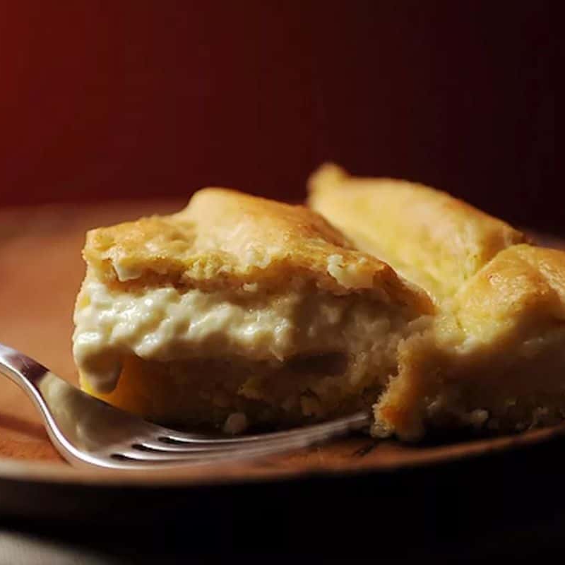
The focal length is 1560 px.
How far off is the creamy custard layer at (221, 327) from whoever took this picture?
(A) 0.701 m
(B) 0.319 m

(B) 0.319 m

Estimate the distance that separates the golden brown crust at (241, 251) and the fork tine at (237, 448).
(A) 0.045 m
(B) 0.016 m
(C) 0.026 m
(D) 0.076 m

(A) 0.045 m

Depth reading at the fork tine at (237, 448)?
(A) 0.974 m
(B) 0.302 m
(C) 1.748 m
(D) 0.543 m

(B) 0.302 m

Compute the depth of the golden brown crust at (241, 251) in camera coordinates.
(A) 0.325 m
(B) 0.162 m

(A) 0.325 m

